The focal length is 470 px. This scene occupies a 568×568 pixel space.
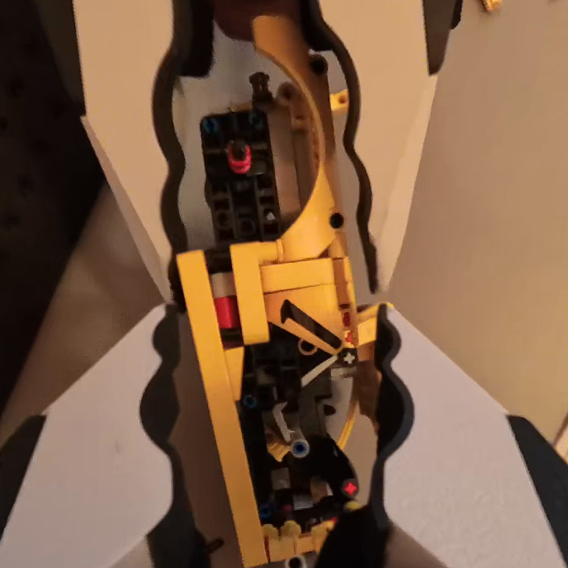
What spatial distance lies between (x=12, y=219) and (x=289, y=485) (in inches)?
8.17

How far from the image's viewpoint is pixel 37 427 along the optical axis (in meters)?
0.09

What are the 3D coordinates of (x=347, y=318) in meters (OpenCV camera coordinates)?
(0.021, 0.013, 0.156)

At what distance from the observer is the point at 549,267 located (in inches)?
10.32

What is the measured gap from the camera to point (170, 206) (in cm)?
15.2

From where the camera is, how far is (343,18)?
129 mm

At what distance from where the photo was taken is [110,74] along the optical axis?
0.13 m

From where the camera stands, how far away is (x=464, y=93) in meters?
0.27

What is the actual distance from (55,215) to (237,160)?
0.14 meters

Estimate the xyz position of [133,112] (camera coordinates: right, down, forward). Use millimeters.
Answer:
(-41, -45, 136)

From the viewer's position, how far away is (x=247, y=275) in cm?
14.5

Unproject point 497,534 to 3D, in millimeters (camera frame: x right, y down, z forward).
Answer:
(31, 37, 64)

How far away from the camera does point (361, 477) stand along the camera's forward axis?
25.5 cm

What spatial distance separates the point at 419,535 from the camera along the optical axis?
64 millimetres

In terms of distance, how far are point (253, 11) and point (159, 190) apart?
0.07 m
